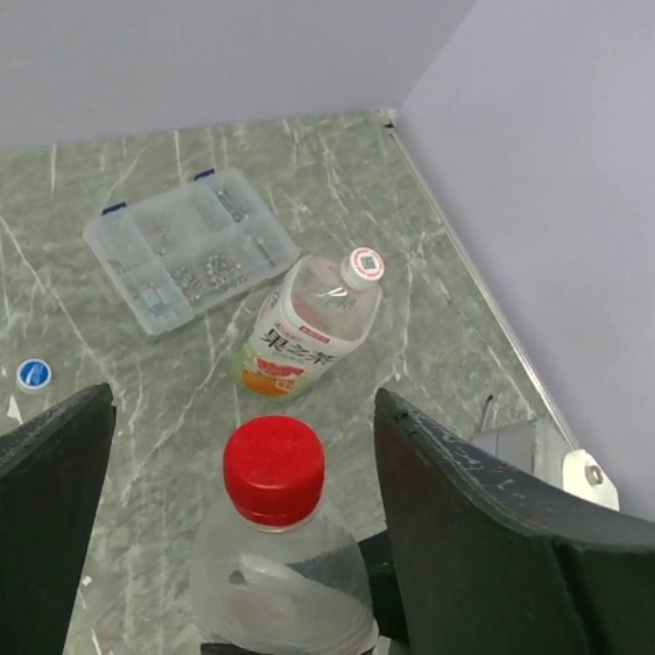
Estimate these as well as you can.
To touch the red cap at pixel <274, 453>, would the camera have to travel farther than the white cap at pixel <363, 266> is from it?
no
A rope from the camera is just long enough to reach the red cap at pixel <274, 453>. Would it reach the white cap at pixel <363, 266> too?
no
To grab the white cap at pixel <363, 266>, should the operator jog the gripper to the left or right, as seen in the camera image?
right
